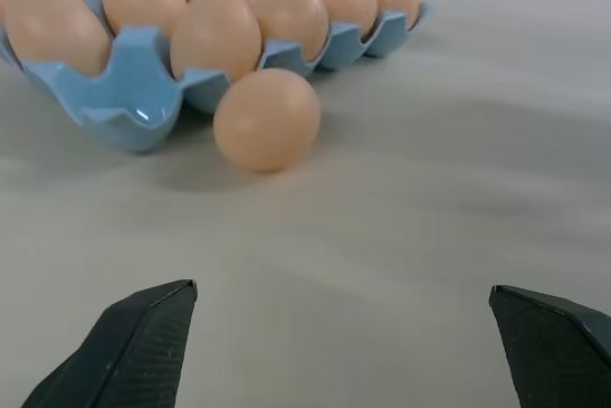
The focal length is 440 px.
**Does a 74 millimeters opening suffice to grasp the tan egg at (x=267, y=116) across its width?**
Yes

**I need the actual distance from the light blue egg carton at (x=129, y=105) to the tan egg at (x=267, y=116), not the on-screen one. Report lengths in millimeters. Roughly is fine.**
65 millimeters

**How far back from the lens is the tan egg at (x=267, y=116), in millimeters? Roughly is fine.**
171 millimeters

